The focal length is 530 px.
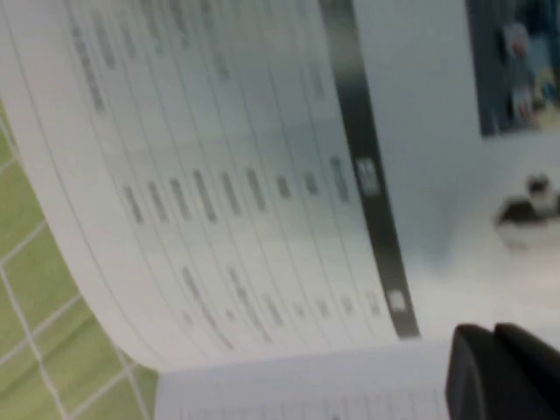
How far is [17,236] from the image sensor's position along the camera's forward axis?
0.946 feet

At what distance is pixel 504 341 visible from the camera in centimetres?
10.5

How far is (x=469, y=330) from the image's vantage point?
0.111 meters

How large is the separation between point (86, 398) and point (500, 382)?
21.3 centimetres

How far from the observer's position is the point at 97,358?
25.3 cm

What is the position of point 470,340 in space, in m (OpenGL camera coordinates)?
(0.038, -0.024, -0.106)

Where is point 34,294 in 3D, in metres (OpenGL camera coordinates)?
(-0.125, -0.038, -0.276)

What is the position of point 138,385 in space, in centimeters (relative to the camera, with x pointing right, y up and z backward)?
(-6.3, -7.5, -24.3)

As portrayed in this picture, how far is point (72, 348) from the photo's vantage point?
26.0cm

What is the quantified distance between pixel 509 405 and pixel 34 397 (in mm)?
242

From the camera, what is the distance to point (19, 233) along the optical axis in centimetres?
28.8

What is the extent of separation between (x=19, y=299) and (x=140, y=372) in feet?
0.277

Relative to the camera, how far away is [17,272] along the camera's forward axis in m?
0.283

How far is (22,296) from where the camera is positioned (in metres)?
0.278

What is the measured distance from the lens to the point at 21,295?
0.279 m
